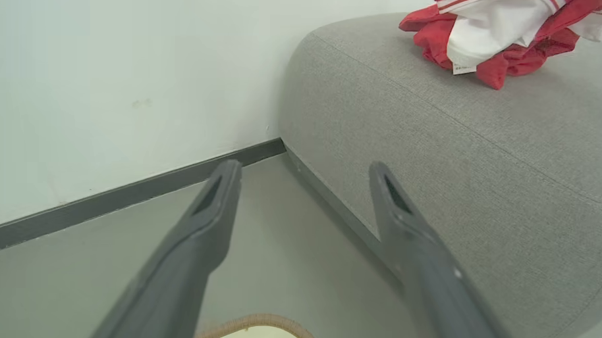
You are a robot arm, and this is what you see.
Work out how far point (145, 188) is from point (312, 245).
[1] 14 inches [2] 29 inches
1
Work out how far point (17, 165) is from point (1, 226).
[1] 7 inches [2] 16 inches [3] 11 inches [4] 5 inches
4
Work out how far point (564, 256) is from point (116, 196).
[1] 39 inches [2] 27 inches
2
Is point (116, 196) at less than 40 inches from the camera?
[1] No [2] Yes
2
